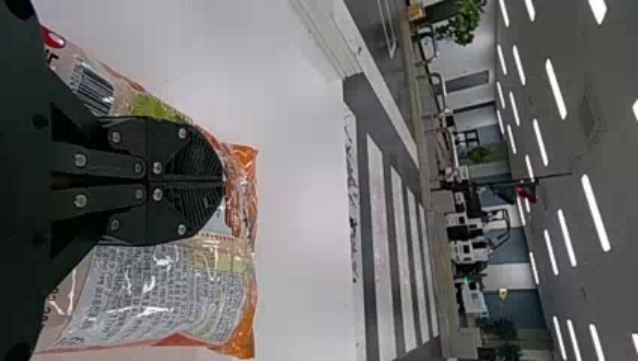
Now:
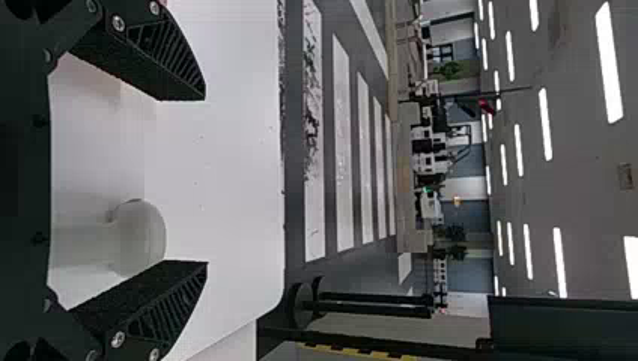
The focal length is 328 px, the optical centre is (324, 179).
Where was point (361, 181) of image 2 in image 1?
[400, 278]
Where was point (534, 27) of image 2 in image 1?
[564, 117]
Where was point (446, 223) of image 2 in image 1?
[492, 317]
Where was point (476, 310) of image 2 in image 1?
out of view
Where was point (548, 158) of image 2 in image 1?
[606, 248]
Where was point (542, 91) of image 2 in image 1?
[584, 177]
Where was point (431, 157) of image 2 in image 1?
[468, 244]
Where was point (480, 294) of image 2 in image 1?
out of view
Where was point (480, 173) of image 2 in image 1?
[524, 259]
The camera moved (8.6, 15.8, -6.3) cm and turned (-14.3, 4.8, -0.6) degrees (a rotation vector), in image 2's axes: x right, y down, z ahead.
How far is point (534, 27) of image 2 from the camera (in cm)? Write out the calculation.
In image 1: (564, 117)
Lens distortion: small
With the camera's turn undone = (564, 117) rotated by (14.3, -4.8, 0.6) degrees = (542, 35)
Parallax in x = 542 − 534 = 8 px, too small to triangulate
Depth ≈ 591.2 cm
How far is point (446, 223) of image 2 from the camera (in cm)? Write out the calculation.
In image 1: (492, 317)
Lens distortion: small
With the camera's turn undone = (492, 317) rotated by (14.3, -4.8, 0.6) degrees = (448, 226)
Parallax in y = 226 − 223 = 3 px, too small to triangulate
Depth ≈ 1411.6 cm
